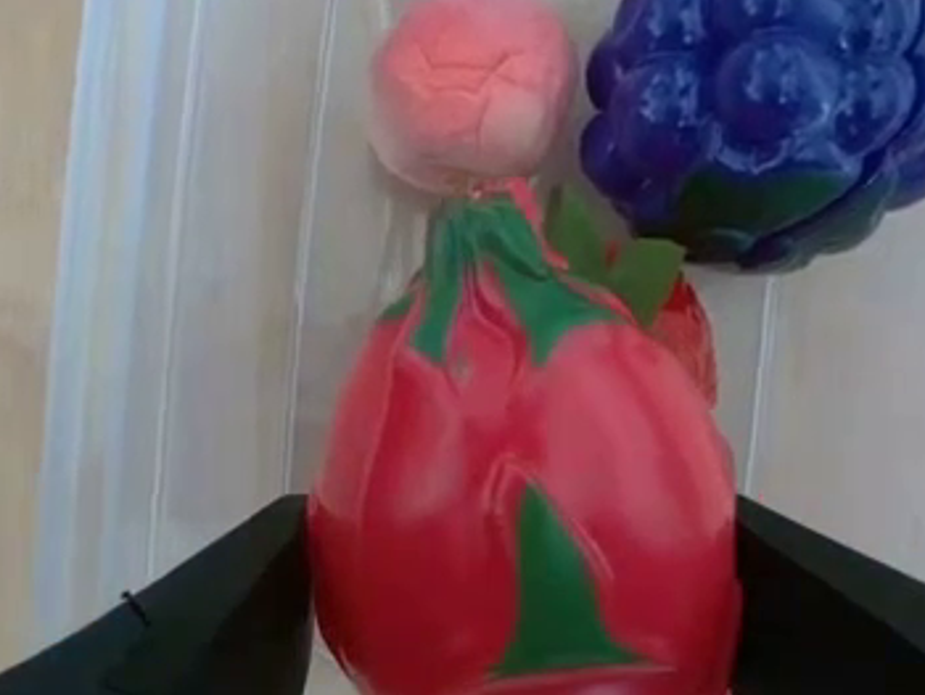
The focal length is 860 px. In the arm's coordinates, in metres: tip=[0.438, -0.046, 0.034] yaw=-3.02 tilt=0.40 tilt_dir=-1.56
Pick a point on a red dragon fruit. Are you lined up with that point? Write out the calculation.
Red dragon fruit: at (521, 577)
Spot straight below the gripper: (507, 531)
Offset right in the picture: about -0.003 m
Offset up in the picture: about 0.000 m
Picture right, in the arm's axes = (cos(yaw), sin(yaw)) = (cos(-3.02), sin(-3.02)) = (-0.993, -0.121)
Picture up, in the arm's axes = (-sin(yaw), cos(yaw)) = (0.121, -0.993)
Move = offset right * picture right + offset up * picture up = -0.003 * (-0.993, -0.121) + 0.000 * (0.121, -0.993) = (0.003, 0.000) m
Goal = tip + move = (0.438, -0.046) + (0.003, 0.000) = (0.441, -0.046) m
Length of the move = sqrt(0.003^2 + 0.000^2) = 0.003 m
Lined up (within 0.02 m)? 0.003 < 0.02, so yes
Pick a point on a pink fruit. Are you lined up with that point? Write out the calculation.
Pink fruit: at (469, 83)
Spot straight below the gripper: (507, 531)
Offset right in the picture: about -0.005 m
Offset up in the picture: about 0.061 m
Picture right, in the arm's axes = (cos(yaw), sin(yaw)) = (cos(-3.02), sin(-3.02)) = (-0.993, -0.121)
Picture up, in the arm's axes = (-sin(yaw), cos(yaw)) = (0.121, -0.993)
Move = offset right * picture right + offset up * picture up = -0.005 * (-0.993, -0.121) + 0.061 * (0.121, -0.993) = (0.012, -0.060) m
Goal = tip + move = (0.438, -0.046) + (0.012, -0.060) = (0.450, -0.106) m
Length of the move = sqrt(0.012^2 + (-0.060)^2) = 0.061 m
Lined up (within 0.02 m)? 0.061 >= 0.02, so no
